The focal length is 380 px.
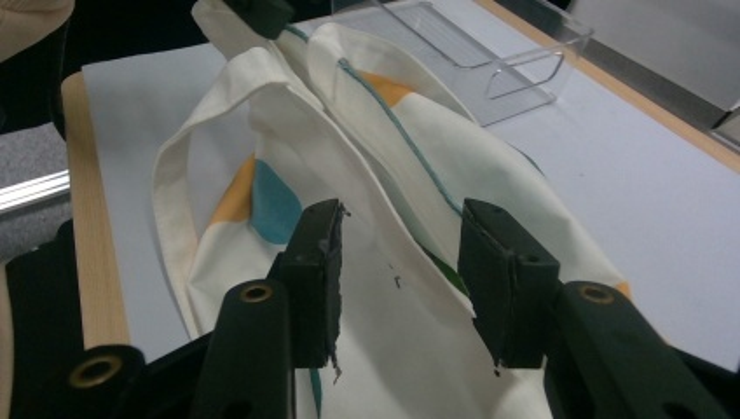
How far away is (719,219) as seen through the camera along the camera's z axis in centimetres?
31.2

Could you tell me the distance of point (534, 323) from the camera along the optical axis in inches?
2.88

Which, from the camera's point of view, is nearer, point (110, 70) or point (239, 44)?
point (239, 44)

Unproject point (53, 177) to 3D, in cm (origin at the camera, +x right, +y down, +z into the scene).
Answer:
(-94.9, -9.6, 113.0)

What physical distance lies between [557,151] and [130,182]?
0.38 m

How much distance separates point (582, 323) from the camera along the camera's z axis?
60 mm

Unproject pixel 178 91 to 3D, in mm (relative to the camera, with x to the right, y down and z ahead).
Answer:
(-198, -122, 393)

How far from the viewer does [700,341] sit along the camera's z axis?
0.25m

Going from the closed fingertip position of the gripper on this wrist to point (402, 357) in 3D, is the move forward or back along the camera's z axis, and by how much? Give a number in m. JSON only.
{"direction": "forward", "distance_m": 0.122}

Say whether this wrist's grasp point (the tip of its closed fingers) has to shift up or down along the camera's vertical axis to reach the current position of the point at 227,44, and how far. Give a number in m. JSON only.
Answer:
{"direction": "up", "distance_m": 0.115}

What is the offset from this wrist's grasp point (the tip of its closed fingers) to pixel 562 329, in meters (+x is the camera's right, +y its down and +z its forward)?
(0.025, 0.014, -0.047)

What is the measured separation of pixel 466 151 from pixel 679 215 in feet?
0.69

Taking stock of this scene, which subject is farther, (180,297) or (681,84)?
(681,84)

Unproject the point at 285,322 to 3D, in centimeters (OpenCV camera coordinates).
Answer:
(-1.4, 1.8, 6.2)

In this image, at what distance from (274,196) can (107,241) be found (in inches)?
5.85

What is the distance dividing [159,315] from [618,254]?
1.103 ft

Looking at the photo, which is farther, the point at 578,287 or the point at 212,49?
the point at 212,49

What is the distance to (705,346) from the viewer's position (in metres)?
0.25

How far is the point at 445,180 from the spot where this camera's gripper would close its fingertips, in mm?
147

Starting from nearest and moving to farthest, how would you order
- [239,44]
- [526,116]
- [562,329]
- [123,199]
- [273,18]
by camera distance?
[562,329] < [273,18] < [239,44] < [123,199] < [526,116]

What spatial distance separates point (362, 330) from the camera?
0.798ft

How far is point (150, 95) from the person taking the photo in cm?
38.8

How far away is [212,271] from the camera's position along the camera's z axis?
0.812 ft

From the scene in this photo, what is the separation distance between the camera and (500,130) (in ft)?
1.22

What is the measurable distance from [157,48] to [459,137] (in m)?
0.41

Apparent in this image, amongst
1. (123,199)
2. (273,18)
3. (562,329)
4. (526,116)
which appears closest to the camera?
(562,329)

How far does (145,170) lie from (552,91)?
1.297ft
